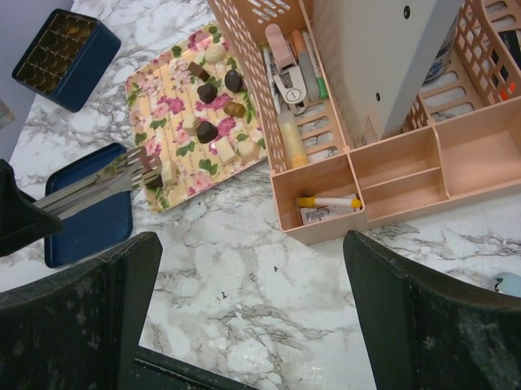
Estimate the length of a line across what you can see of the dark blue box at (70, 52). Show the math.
Physical size ≈ 18.1 cm
Edges: (43, 95), (92, 18)
Size in the image = √((92 − 43)² + (95 − 18)²) = 91 px
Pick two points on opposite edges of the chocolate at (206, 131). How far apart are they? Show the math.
Physical size ≈ 3.1 cm
Edges: (199, 139), (213, 125)
Size in the image = √((213 − 199)² + (139 − 125)²) = 20 px
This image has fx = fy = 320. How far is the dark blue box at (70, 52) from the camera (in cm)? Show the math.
Distance from the camera = focal length × physical size / size in the image = 320 × 18.1 / 91 = 63.6 cm
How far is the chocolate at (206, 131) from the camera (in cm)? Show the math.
Distance from the camera = focal length × physical size / size in the image = 320 × 3.1 / 20 = 49.6 cm
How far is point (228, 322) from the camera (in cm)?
40.3
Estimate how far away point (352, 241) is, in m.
0.13
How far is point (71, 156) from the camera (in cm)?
61.4
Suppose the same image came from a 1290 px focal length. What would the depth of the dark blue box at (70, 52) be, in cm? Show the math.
Distance from the camera = focal length × physical size / size in the image = 1290 × 18.1 / 91 = 256.6 cm
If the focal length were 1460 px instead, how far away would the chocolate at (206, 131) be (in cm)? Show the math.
Distance from the camera = focal length × physical size / size in the image = 1460 × 3.1 / 20 = 226.3 cm
